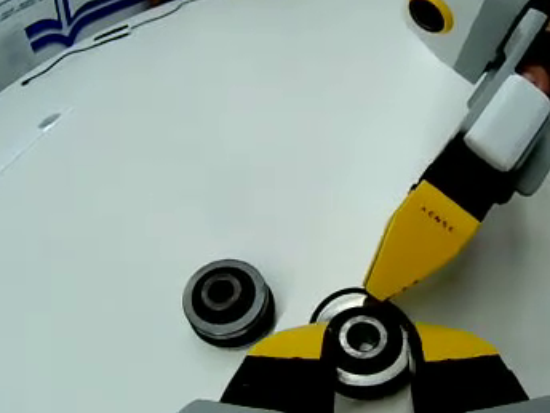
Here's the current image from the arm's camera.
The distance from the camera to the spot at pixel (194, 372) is 14 cm.
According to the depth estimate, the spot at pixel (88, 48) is 74 cm from the camera.
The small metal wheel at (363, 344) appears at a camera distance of 13 cm.
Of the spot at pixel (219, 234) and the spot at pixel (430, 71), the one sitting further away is the spot at pixel (430, 71).
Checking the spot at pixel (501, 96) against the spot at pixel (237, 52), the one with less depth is the spot at pixel (501, 96).
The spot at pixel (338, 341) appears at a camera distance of 12 cm.
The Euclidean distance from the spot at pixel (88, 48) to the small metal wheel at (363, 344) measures 94 cm.
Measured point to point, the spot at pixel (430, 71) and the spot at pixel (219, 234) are 30 cm apart.
